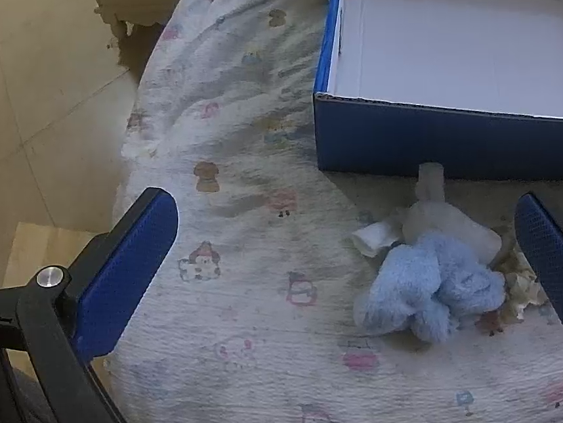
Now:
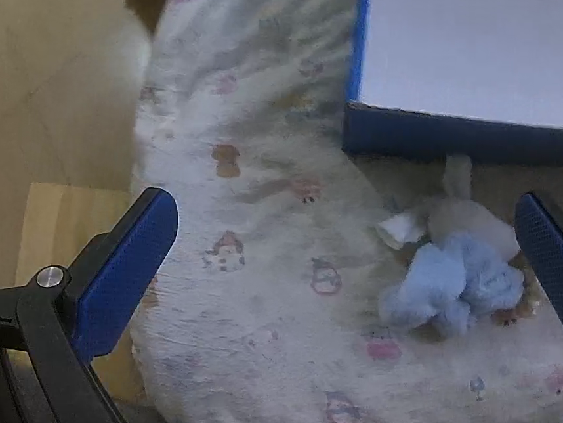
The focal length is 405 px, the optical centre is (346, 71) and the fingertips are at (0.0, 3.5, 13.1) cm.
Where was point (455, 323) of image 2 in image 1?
[434, 326]
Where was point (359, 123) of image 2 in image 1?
[330, 124]
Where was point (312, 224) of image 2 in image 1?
[288, 238]
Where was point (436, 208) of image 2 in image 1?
[408, 213]
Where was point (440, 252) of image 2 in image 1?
[412, 249]
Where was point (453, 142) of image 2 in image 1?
[426, 149]
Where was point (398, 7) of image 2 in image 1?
[374, 36]
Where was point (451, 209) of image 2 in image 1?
[423, 211]
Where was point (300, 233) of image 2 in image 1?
[277, 247]
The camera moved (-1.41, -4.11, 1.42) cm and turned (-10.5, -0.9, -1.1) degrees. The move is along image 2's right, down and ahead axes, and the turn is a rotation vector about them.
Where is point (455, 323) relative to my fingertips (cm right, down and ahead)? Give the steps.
In image 1: (434, 326)
Lens distortion: too large to triangulate
Estimated depth ≈ 19.9 cm
Right of the camera ≈ 6.4 cm
Down from the camera ≈ 14.8 cm
From the fingertips = (right, down, depth) − fingertips = (6.4, 14.8, 19.9) − (0.0, 3.5, 13.1) = (6.4, 11.3, 6.8) cm
Is that point where the fingertips would close? no
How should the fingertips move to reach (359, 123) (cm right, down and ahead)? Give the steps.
In image 1: (330, 124)
Lens distortion: small
Without the rotation = (330, 124) rotated by (10.5, 0.9, 1.1) degrees = (336, 49)
Parallax in y = 49 − 123 = -74 px
Pixels from centre = 49 − 71 = -22 px
Depth = (focal length × move down − pixels from centre × move ahead) / parallax = (405 × (-4.11) − (-22) × 1.42) / (-74) = (-1664.55 − (-31.24)) / (-74) = -1633.31 / (-74) = 22.1 cm
Right of the camera = (x − centre x) × depth / focal length = (359 − 346) × 22.1 / 405 = 0.7 cm
Down from the camera = (y − centre y) × depth / focal length = (123 − 71) × 22.1 / 405 = 2.8 cm
From the fingertips = (right, down, depth) − fingertips = (0.7, 2.8, 22.1) − (0.0, 3.5, 13.1) = (0.7, -0.7, 9.0) cm
Is that point where the fingertips would close? no
